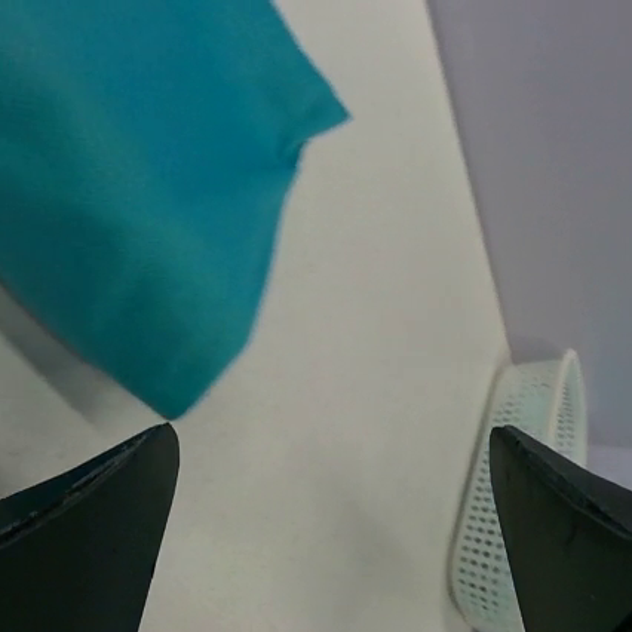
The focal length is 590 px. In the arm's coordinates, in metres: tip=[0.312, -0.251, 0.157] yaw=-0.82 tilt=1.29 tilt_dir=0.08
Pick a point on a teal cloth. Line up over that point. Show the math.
Teal cloth: at (107, 147)
Going straight down, the gripper lands at: (15, 402)
Offset right in the image ~ -0.015 m, ignoring height (the point only appears right of the landing spot because of the viewpoint)
Offset up in the image ~ 0.076 m
Image right, in the arm's axes = (cos(yaw), sin(yaw)) = (cos(-0.82), sin(-0.82)) = (0.682, -0.731)
Image up, in the arm's axes = (-sin(yaw), cos(yaw)) = (0.731, 0.682)
Move = offset right * image right + offset up * image up = -0.015 * (0.682, -0.731) + 0.076 * (0.731, 0.682) = (0.045, 0.063) m
New position = tip + move = (0.312, -0.251) + (0.045, 0.063) = (0.357, -0.188) m
Length of the move = sqrt(0.045**2 + 0.063**2) = 0.077 m
Already lined up (within 0.02 m)? 0.077 >= 0.02, so no
